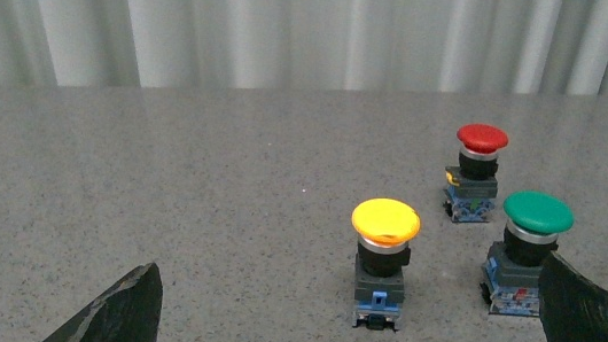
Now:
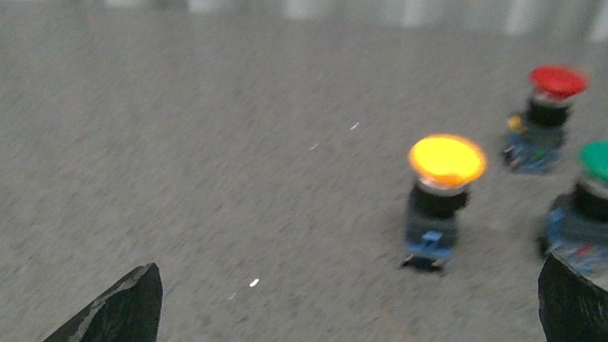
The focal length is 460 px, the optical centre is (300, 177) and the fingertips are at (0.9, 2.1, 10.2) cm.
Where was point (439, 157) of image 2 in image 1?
[379, 218]
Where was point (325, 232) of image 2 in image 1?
[281, 297]
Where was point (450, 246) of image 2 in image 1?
[399, 301]
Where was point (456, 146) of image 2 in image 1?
[393, 206]
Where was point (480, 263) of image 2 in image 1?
[430, 314]
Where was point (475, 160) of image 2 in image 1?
[412, 218]
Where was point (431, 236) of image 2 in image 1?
[380, 294]
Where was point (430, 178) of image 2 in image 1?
[372, 239]
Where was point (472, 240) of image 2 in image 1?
[422, 292]
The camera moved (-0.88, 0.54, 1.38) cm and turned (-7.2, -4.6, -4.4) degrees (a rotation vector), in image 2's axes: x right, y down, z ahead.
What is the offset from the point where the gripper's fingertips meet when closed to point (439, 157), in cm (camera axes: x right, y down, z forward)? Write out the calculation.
Same point in image 1: (379, 218)
Lens distortion: small
Corrected for the turn = (379, 218) rotated by (7.2, 4.6, 4.4) degrees = (416, 168)
Disparity in x = 416 - 439 = -23 px
Pixels from centre = 416 - 300 = 116 px
Depth = (focal length * move right - pixels from centre * move ahead) / disparity = (460 * (-0.88) - 116 * 1.38) / (-23) = (-404.8 - 160.08) / (-23) = -564.88 / (-23) = 24.6 cm
Right of the camera = (x - centre x) * depth / focal length = (439 - 300) * 24.6 / 460 = 7.4 cm
Down from the camera = (y - centre y) * depth / focal length = (157 - 177) * 24.6 / 460 = -1.1 cm
From the fingertips = (right, down, depth) - fingertips = (7.4, -1.1, 24.6) - (0.9, 2.1, 10.2) = (6.5, -3.2, 14.4) cm
If I closed now, would that point be between the fingertips? no
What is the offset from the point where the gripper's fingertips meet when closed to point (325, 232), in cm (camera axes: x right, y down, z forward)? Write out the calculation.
Same point in image 1: (281, 297)
Lens distortion: small
Corrected for the turn = (281, 297) rotated by (7.2, 4.6, 4.4) degrees = (311, 237)
Disparity in x = 311 - 325 = -14 px
Pixels from centre = 311 - 300 = 11 px
Depth = (focal length * move right - pixels from centre * move ahead) / disparity = (460 * (-0.88) - 11 * 1.38) / (-14) = (-404.8 - 15.18) / (-14) = -419.98 / (-14) = 30.0 cm
Right of the camera = (x - centre x) * depth / focal length = (325 - 300) * 30.0 / 460 = 1.6 cm
Down from the camera = (y - centre y) * depth / focal length = (232 - 177) * 30.0 / 460 = 3.6 cm
From the fingertips = (right, down, depth) - fingertips = (1.6, 3.6, 30.0) - (0.9, 2.1, 10.2) = (0.7, 1.5, 19.8) cm
If I closed now, would that point be between the fingertips? no
